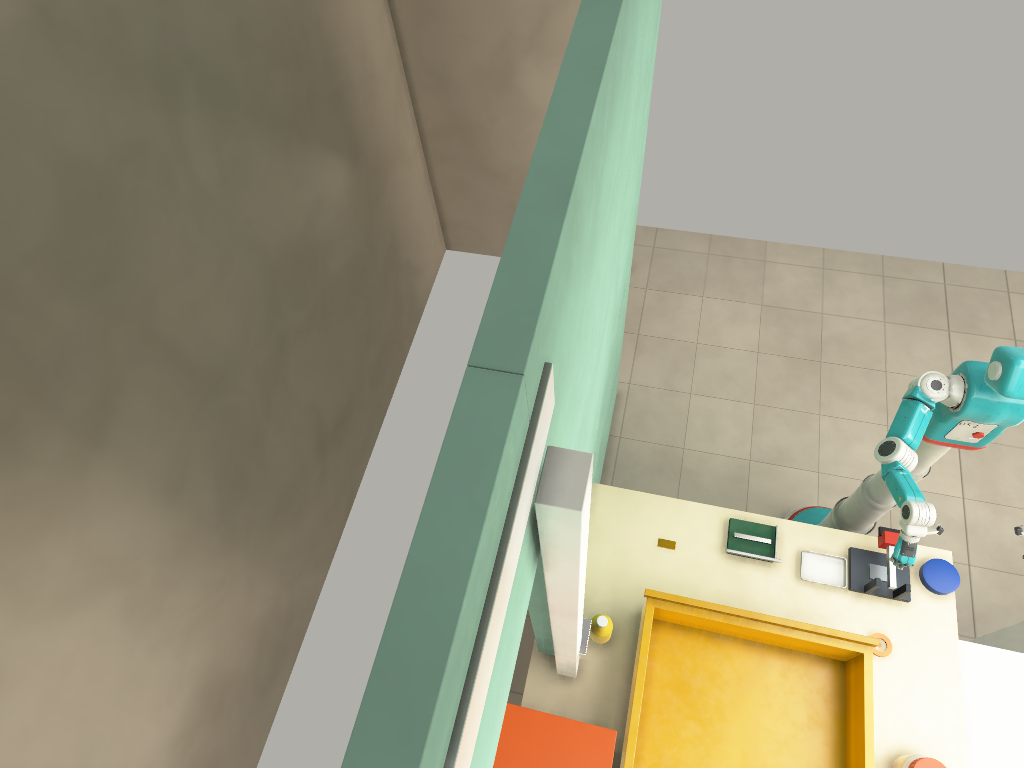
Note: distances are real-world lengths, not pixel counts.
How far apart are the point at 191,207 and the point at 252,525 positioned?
1.207m

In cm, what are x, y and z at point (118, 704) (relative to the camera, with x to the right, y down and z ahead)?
(-114.9, 93.5, 200.4)

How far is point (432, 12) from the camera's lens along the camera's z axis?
2956 millimetres

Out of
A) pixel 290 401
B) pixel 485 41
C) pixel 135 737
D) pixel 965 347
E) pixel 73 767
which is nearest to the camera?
pixel 73 767

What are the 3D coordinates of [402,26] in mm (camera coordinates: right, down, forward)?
(-486, -1587, 3048)

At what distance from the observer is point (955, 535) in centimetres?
321.4

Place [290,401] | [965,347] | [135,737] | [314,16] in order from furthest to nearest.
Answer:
[965,347]
[290,401]
[314,16]
[135,737]

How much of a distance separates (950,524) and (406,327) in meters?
2.905

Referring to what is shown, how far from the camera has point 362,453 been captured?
3529 millimetres

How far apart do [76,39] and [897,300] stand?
3.955 metres

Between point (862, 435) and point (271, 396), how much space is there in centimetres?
285.1

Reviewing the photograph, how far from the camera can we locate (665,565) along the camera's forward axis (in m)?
2.286

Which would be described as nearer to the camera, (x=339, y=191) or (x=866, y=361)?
(x=339, y=191)

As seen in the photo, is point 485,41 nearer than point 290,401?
No

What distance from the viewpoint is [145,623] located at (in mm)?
2063

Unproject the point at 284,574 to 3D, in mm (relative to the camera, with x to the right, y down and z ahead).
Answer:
(-961, 804, 2899)

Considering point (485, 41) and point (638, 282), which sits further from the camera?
point (638, 282)

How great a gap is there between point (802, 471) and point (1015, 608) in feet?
3.385

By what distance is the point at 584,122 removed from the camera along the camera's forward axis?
856mm

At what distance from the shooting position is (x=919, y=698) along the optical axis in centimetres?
203.4

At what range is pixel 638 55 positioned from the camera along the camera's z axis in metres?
1.402

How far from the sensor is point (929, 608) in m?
2.157

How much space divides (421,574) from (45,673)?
1667mm
